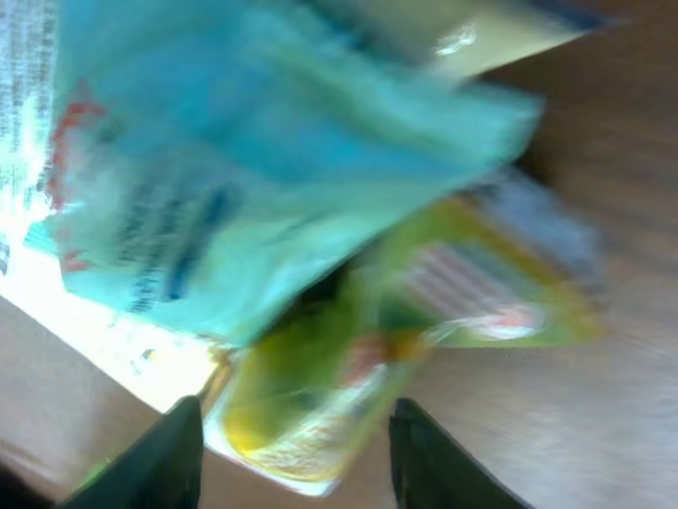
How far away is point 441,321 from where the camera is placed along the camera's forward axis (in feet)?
0.384

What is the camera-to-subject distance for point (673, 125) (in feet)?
0.426

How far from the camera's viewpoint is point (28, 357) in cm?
25.1

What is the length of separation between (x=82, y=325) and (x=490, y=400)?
0.163 m

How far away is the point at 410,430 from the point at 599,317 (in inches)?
4.11

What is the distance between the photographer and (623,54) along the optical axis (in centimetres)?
12.6

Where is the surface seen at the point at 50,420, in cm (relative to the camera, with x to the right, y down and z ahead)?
(-18.2, 10.5, 27.1)

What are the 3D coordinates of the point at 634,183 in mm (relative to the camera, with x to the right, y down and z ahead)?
(83, -20, 137)

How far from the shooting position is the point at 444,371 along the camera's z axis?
179mm

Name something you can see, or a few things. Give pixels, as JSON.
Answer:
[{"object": "yellow-green packet", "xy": [439, 318]}, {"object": "teal packet", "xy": [256, 168]}]

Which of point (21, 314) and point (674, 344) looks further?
point (21, 314)

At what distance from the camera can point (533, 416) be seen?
0.176 metres

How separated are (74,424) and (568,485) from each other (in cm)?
26.3

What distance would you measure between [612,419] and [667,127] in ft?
0.325

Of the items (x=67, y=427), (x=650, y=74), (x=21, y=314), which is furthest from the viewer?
(x=67, y=427)

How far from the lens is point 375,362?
0.389 ft

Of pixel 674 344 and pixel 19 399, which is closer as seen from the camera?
pixel 674 344

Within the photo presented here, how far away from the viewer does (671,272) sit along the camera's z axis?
0.474 ft
